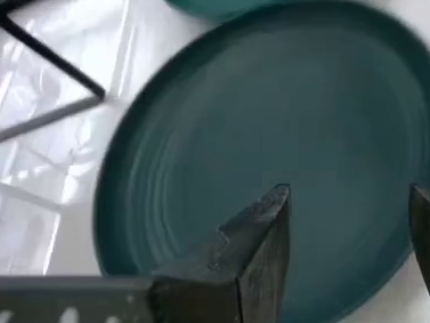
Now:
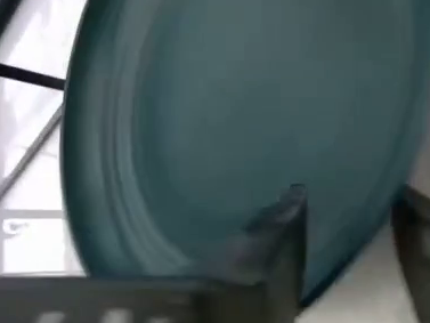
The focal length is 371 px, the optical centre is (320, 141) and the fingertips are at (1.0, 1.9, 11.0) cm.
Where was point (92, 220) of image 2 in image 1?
[117, 231]
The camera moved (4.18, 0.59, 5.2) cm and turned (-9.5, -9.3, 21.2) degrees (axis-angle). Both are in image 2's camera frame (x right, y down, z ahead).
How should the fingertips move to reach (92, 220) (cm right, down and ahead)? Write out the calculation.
Match in image 1: (117, 231)
Lens distortion: small
Without the rotation = (117, 231) rotated by (9.5, 9.3, -21.2) degrees = (224, 215)
Shift in x = 224 - 92 = 132 px
Pixels from centre = 224 - 320 = -96 px
Depth = (focal length * move right - pixels from centre * move ahead) / shift = (371 * 4.18 - (-96) * 5.2) / 132 = (1550.78 - (-499.2)) / 132 = 2049.98 / 132 = 15.5 cm
Right of the camera = (x - centre x) * depth / focal length = (92 - 320) * 15.5 / 371 = -9.5 cm
Down from the camera = (y - centre y) * depth / focal length = (220 - 141) * 15.5 / 371 = 3.3 cm
Offset = (right, down, depth) - fingertips = (-9.5, 3.3, 15.5) - (1.0, 1.9, 11.0) = (-10.5, 1.4, 4.5) cm
Would the fingertips close on that exact spot? no
